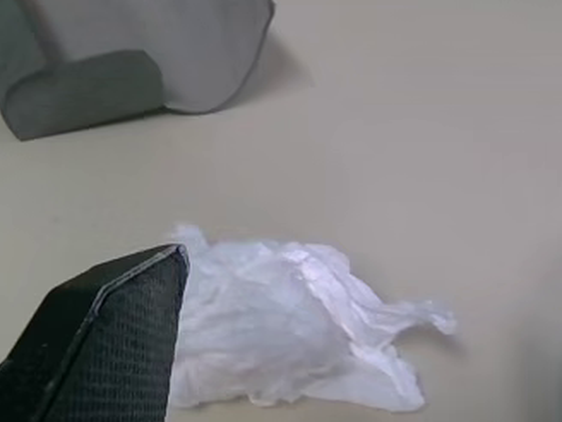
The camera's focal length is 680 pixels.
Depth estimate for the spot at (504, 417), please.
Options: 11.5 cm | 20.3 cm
20.3 cm
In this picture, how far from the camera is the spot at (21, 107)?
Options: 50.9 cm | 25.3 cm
25.3 cm
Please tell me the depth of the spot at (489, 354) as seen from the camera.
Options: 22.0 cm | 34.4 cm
22.0 cm
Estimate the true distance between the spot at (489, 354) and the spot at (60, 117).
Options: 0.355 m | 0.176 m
0.176 m
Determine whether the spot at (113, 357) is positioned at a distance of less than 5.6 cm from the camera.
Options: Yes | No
No
